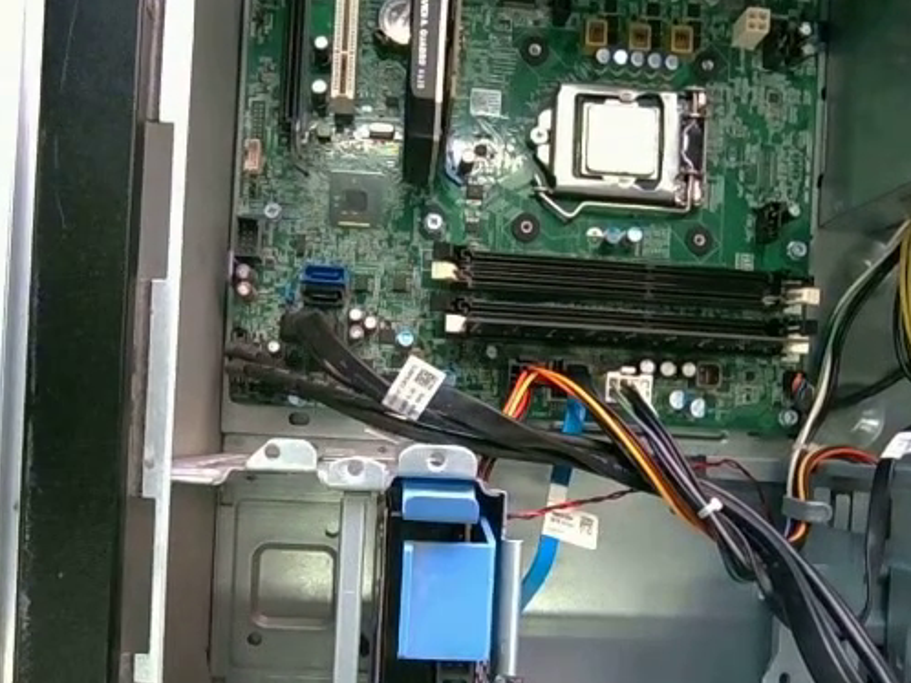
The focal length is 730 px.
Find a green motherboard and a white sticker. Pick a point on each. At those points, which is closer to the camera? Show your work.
Green motherboard: at (328, 195), depth: about 29.7 cm
White sticker: at (417, 381), depth: about 22.9 cm
Comparison: 22.9 < 29.7
Answer: white sticker
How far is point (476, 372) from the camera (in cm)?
30.1
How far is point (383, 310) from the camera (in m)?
0.30
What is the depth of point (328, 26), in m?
0.29
